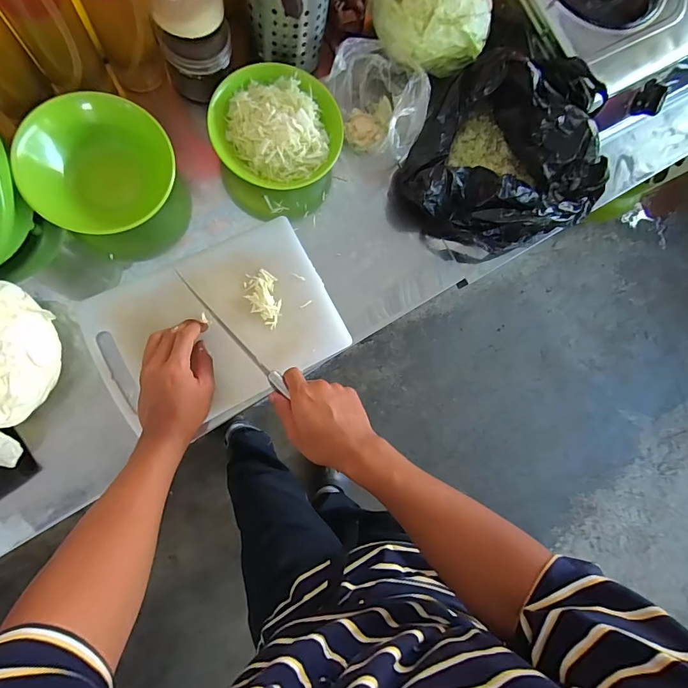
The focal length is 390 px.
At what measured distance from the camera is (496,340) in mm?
1433

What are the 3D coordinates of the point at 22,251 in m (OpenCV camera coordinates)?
(-0.408, -0.118, 0.494)

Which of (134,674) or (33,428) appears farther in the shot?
(134,674)

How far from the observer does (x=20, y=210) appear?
1.504 ft

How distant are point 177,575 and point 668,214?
218.7cm

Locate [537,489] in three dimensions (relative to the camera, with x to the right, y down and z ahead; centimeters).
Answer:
(69.9, 52.8, 141.1)

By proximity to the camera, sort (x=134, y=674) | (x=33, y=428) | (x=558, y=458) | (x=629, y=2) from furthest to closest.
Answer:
(x=558, y=458) > (x=134, y=674) > (x=629, y=2) > (x=33, y=428)

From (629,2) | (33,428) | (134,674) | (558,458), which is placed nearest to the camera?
(33,428)

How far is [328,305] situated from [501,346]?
1.069m

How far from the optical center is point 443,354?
4.597 feet

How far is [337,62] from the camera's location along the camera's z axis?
517 mm

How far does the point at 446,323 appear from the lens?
1.408 meters

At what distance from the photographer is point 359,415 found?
45.9 centimetres

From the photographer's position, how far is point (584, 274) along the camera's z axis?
151.3cm

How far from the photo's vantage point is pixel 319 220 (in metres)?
0.566

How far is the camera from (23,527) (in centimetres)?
46.5

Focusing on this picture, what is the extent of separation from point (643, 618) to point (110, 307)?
2.028 feet

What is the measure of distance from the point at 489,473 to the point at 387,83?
1.245m

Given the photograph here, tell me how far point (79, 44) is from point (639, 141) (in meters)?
0.844

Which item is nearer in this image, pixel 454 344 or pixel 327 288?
pixel 327 288

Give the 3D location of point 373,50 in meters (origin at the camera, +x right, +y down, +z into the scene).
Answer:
(0.040, -0.400, 0.531)

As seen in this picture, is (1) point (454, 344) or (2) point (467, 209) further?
(1) point (454, 344)

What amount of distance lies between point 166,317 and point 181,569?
3.395ft
